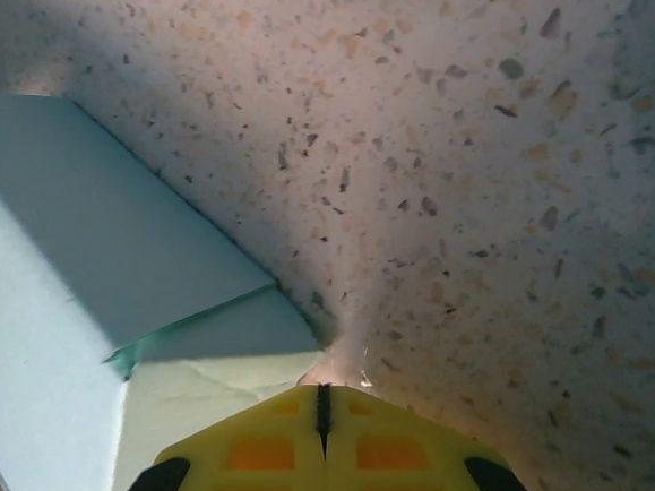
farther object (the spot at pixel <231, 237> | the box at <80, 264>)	spot at pixel <231, 237>
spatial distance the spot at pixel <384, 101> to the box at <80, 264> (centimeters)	6.5
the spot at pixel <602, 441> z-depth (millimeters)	69
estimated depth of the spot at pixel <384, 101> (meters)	0.076
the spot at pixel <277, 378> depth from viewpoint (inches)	3.8
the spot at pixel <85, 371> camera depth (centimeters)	8.2
